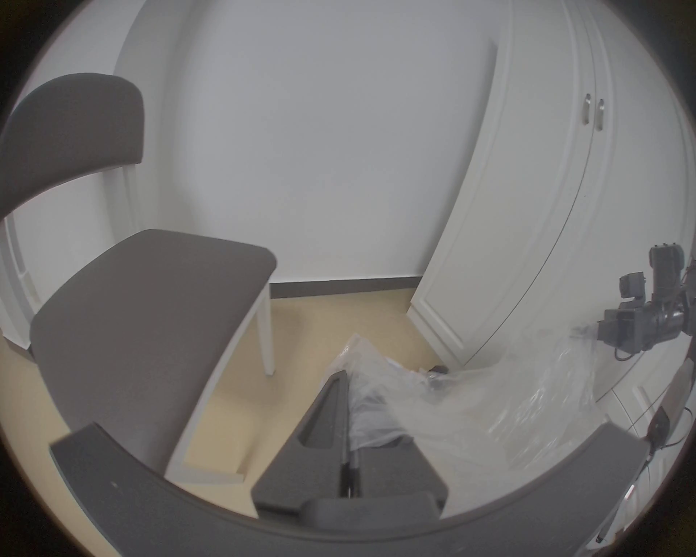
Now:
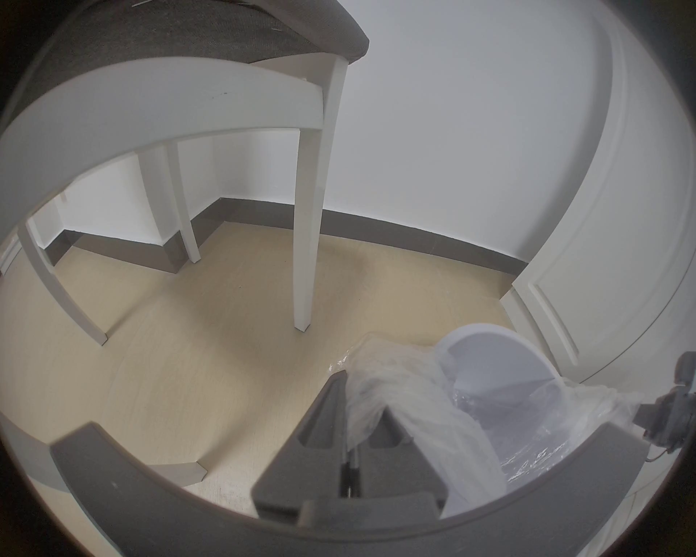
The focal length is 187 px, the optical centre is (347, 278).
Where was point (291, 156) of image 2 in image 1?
hidden
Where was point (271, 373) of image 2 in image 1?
[262, 406]
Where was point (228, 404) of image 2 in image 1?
[244, 431]
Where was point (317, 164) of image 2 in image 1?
[265, 306]
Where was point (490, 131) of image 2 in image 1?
[372, 203]
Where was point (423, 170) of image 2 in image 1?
[328, 242]
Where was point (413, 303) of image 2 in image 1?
[339, 336]
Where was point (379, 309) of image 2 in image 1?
[316, 347]
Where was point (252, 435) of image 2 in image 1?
[264, 443]
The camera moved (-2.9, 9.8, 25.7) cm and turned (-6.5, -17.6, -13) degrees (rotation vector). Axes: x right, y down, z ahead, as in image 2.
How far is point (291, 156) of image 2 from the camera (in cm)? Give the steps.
Match in image 1: hidden, so can't triangulate
Estimated depth ≈ 46.8 cm
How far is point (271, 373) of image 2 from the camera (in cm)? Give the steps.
Match in image 1: (262, 406)
Lens distortion: too large to triangulate
Estimated depth ≈ 30.2 cm
